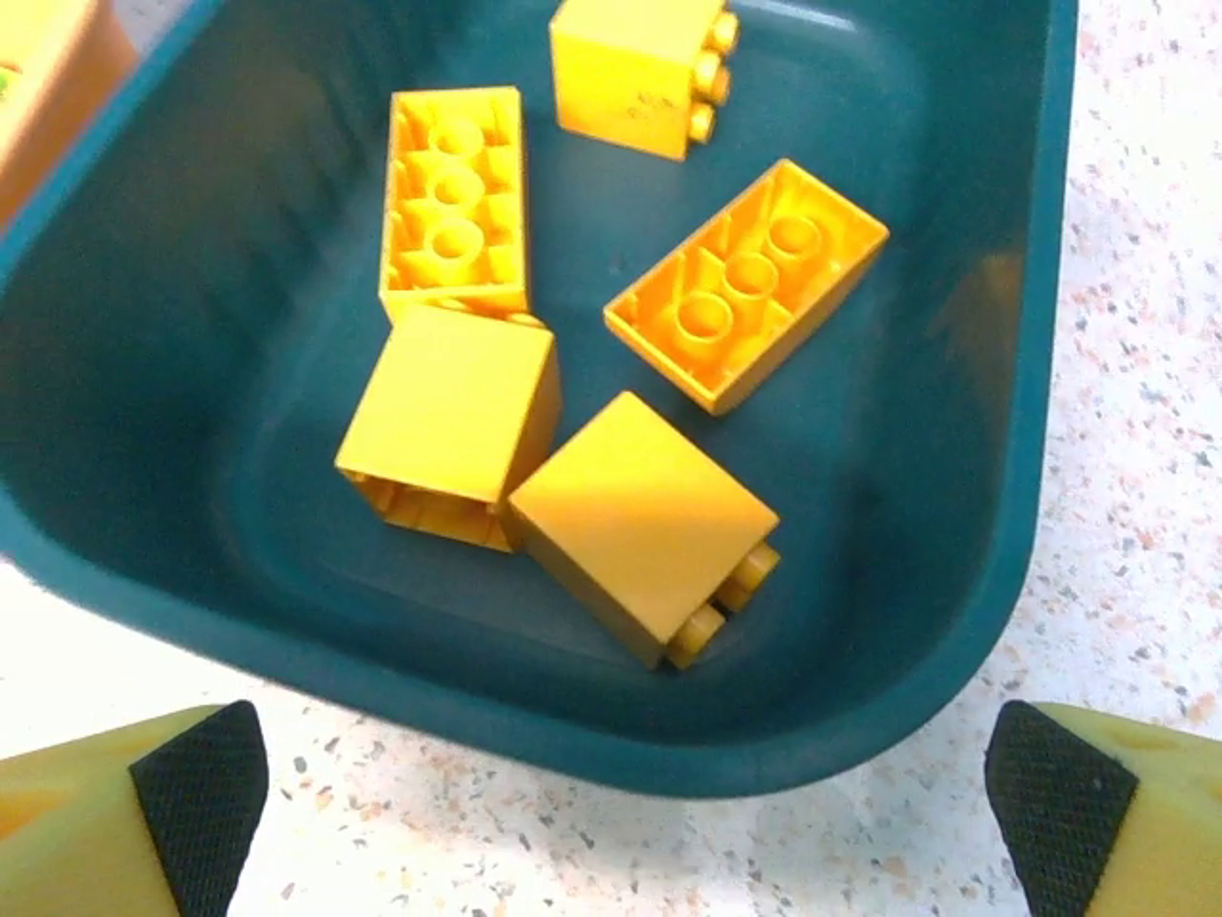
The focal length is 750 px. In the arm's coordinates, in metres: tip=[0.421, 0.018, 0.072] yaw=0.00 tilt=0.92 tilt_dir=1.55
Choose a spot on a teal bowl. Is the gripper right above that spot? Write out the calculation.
Teal bowl: at (955, 497)
Going straight down, the gripper lands at: (624, 743)
Offset right in the image ≈ 0.052 m
Offset up in the image ≈ 0.038 m
Image right, in the arm's axes = (cos(yaw), sin(yaw)) = (cos(0.00), sin(0.00)) = (1.000, 0.000)
Image up, in the arm's axes = (-sin(yaw), cos(yaw)) = (0.000, 1.000)
Move = offset right × image right + offset up × image up = 0.052 × (1.000, 0.000) + 0.038 × (0.000, 1.000) = (0.052, 0.038) m
Goal = tip + move = (0.421, 0.018) + (0.052, 0.038) = (0.473, 0.056) m
Distance to move = √(0.052² + 0.038²) = 0.064 m
Lined up (within 0.02 m)? 0.064 ≥ 0.02, so no
